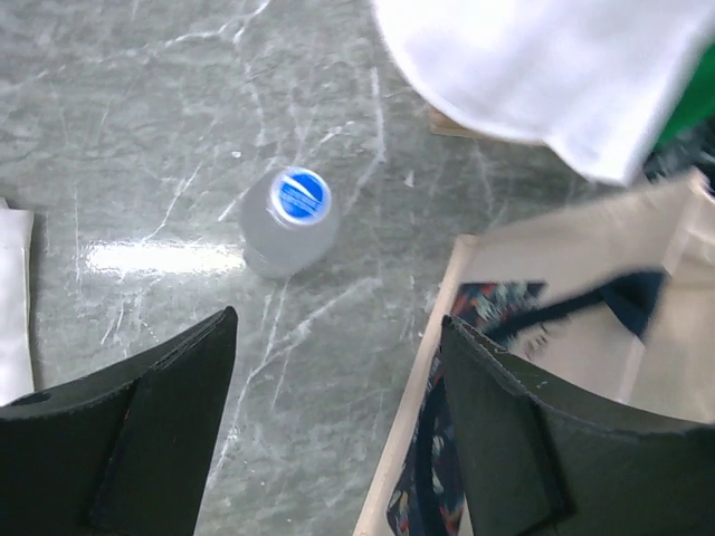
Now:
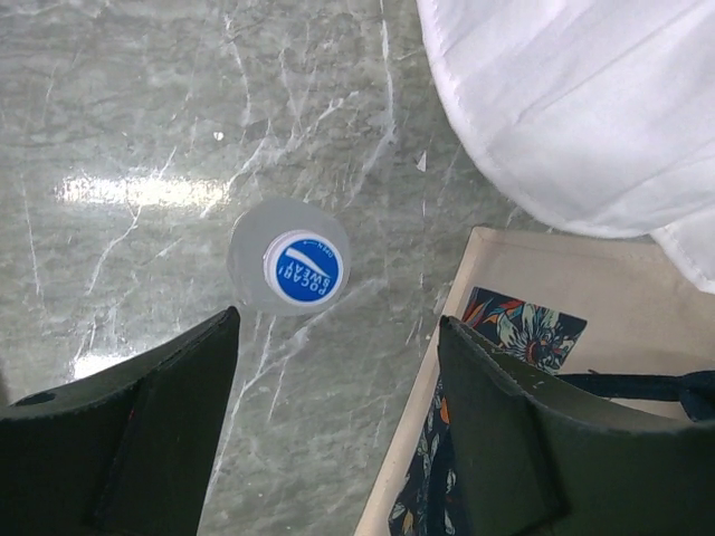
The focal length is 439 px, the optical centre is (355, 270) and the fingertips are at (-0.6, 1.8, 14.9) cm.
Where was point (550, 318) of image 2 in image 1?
[520, 290]
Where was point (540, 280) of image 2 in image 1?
[511, 263]
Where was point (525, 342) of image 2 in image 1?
[500, 312]
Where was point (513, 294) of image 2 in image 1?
[490, 280]
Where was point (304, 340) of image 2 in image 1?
[306, 331]
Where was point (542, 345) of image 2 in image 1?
[514, 311]
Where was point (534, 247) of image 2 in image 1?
[506, 239]
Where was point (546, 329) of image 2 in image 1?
[517, 298]
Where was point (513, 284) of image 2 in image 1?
[490, 272]
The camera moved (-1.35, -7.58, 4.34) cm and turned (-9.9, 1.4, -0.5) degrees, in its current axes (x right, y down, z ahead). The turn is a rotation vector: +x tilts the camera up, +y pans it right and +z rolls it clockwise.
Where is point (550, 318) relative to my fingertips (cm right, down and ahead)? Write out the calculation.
Match in image 1: (520, 290)
Lens distortion: small
Corrected for the turn = (520, 290) rotated by (9.9, -1.4, 0.5) degrees = (509, 215)
Parallax in y = 215 - 318 = -103 px
Pixels from centre = 215 - 270 = -55 px
Depth = (focal length * move down - pixels from centre * move ahead) / parallax = (439 * (-7.58) - (-55) * 4.34) / (-103) = (-3327.62 - (-238.7)) / (-103) = -3088.92 / (-103) = 30.0 cm
Right of the camera = (x - centre x) * depth / focal length = (550 - 355) * 30.0 / 439 = 13.3 cm
Down from the camera = (y - centre y) * depth / focal length = (318 - 270) * 30.0 / 439 = 3.3 cm
From the fingertips = (right, down, depth) - fingertips = (13.3, 3.3, 30.0) - (-0.6, 1.8, 14.9) = (13.9, 1.5, 15.1) cm
Would closing now pinch that exact spot? no
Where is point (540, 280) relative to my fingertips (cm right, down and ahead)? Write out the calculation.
Match in image 1: (511, 263)
Lens distortion: small
Corrected for the turn = (511, 263) rotated by (9.9, -1.4, 0.5) degrees = (502, 188)
Parallax in y = 188 - 280 = -92 px
Pixels from centre = 188 - 270 = -82 px
Depth = (focal length * move down - pixels from centre * move ahead) / parallax = (439 * (-7.58) - (-82) * 4.34) / (-92) = (-3327.62 - (-355.88)) / (-92) = -2971.74 / (-92) = 32.3 cm
Right of the camera = (x - centre x) * depth / focal length = (540 - 355) * 32.3 / 439 = 13.6 cm
Down from the camera = (y - centre y) * depth / focal length = (280 - 270) * 32.3 / 439 = 0.7 cm
From the fingertips = (right, down, depth) - fingertips = (13.6, 0.7, 32.3) - (-0.6, 1.8, 14.9) = (14.2, -1.1, 17.4) cm
Would closing now pinch that exact spot? no
